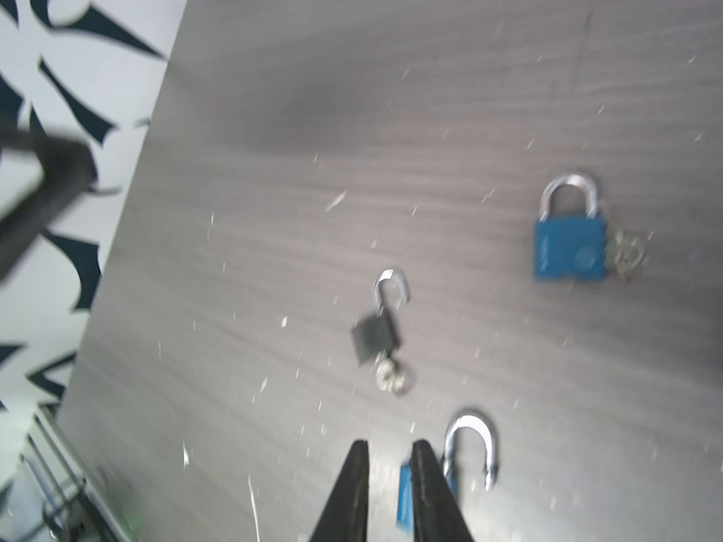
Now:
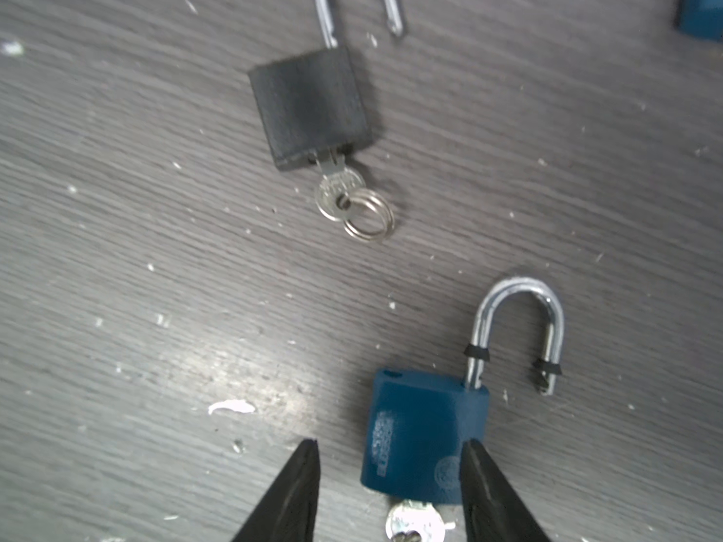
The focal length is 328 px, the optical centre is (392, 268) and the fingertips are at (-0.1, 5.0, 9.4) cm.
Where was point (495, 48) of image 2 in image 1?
[449, 301]
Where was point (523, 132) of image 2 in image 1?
[466, 339]
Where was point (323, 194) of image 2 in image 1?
[378, 373]
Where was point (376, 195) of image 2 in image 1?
[401, 373]
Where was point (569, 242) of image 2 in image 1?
[496, 396]
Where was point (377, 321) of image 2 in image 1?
[404, 437]
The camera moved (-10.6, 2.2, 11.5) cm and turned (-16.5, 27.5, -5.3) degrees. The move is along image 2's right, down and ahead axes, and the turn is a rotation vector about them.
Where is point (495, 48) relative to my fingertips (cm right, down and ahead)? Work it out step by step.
Match in image 1: (449, 301)
Lens distortion: small
Without the rotation = (449, 301) rotated by (16.5, -27.5, 5.3) degrees = (288, 201)
Shift in x = 288 - 495 = -207 px
Pixels from centre = 288 - 392 = -104 px
Depth = (focal length * move right - pixels from centre * move ahead) / shift = (328 * (-10.6) - (-104) * 11.5) / (-207) = (-3476.8 - (-1196)) / (-207) = -2280.8 / (-207) = 11.0 cm
Right of the camera ~ 3.5 cm
Down from the camera ~ -6.9 cm
Offset = (right, down, depth) - fingertips = (3.5, -6.9, 11.0) - (-0.1, 5.0, 9.4) = (3.6, -11.9, 1.6) cm
Between the fingers? no
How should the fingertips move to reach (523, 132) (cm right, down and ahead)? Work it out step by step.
Match in image 1: (466, 339)
Lens distortion: small
Without the rotation = (466, 339) rotated by (16.5, -27.5, 5.3) degrees = (302, 241)
Shift in x = 302 - 523 = -221 px
Pixels from centre = 302 - 392 = -90 px
Depth = (focal length * move right - pixels from centre * move ahead) / shift = (328 * (-10.6) - (-90) * 11.5) / (-221) = (-3476.8 - (-1035)) / (-221) = -2441.8 / (-221) = 11.0 cm
Right of the camera ~ 4.4 cm
Down from the camera ~ -4.3 cm
Offset = (right, down, depth) - fingertips = (4.4, -4.3, 11.0) - (-0.1, 5.0, 9.4) = (4.5, -9.3, 1.6) cm
Between the fingers? no
